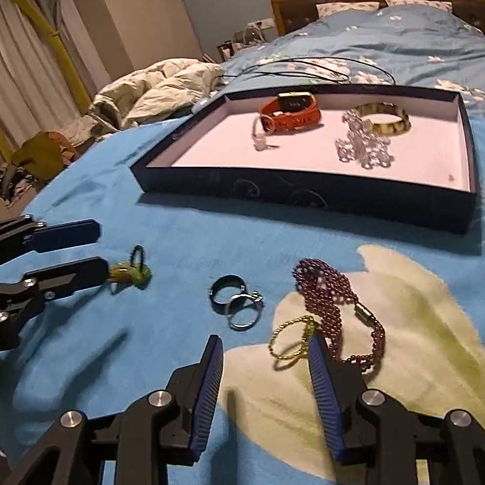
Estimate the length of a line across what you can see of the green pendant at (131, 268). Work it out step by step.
Real size ≈ 2.9 cm
Edges: (129, 286), (134, 246)
Apparent size = √((134 - 129)² + (286 - 246)²) = 40 px
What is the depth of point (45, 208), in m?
0.37
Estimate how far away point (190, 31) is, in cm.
216.9
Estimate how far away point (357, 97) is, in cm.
28.0
